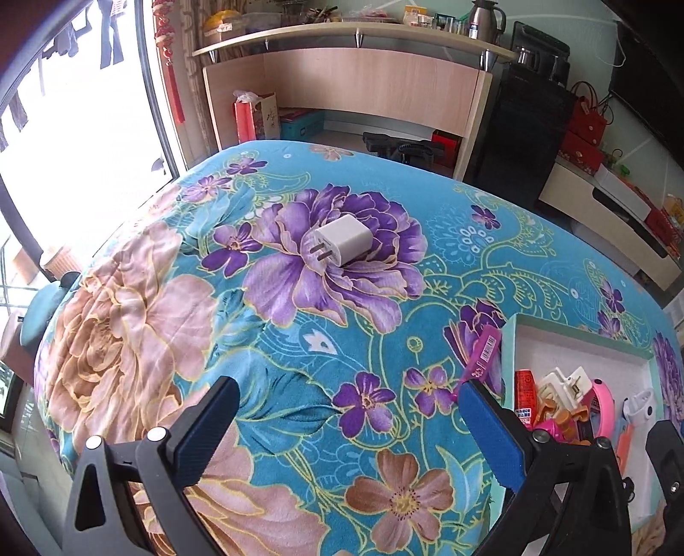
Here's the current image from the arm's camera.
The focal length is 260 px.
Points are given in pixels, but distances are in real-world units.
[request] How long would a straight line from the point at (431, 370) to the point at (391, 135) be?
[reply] 1.625 m
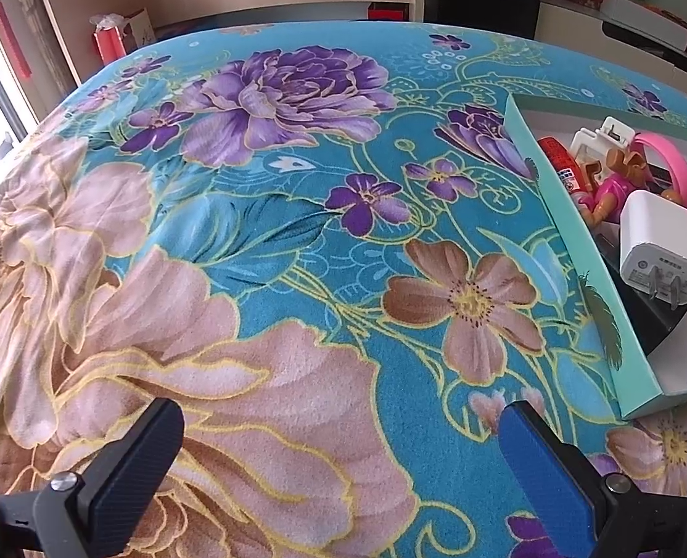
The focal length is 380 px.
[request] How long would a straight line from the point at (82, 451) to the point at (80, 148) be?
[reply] 0.258 m
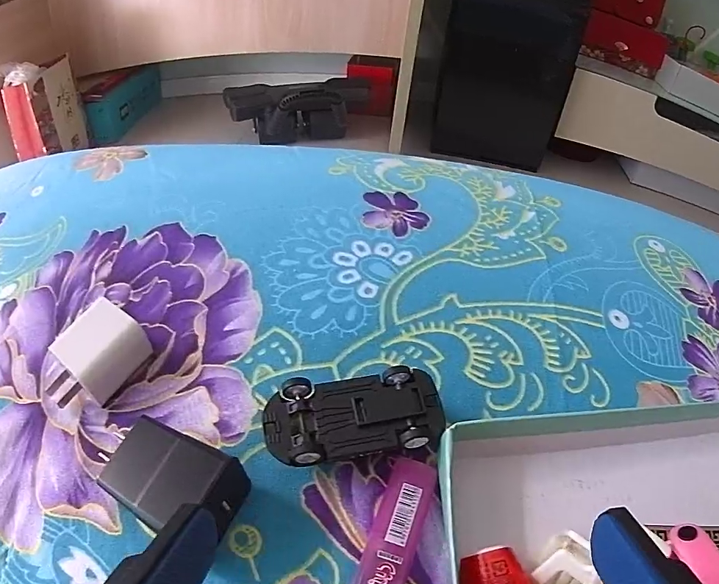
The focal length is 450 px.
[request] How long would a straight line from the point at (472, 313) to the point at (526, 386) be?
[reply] 0.051 m
